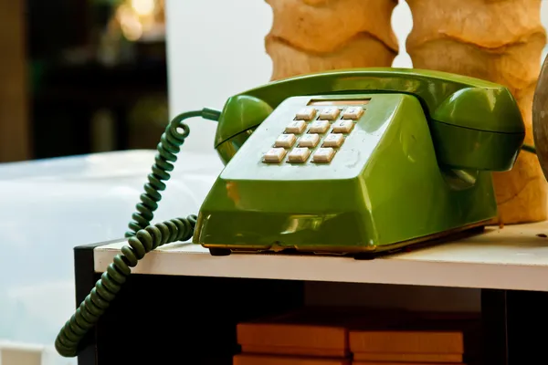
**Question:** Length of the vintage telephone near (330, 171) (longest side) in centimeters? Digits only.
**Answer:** 34.3

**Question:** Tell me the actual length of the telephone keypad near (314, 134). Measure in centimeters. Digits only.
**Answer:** 7.7

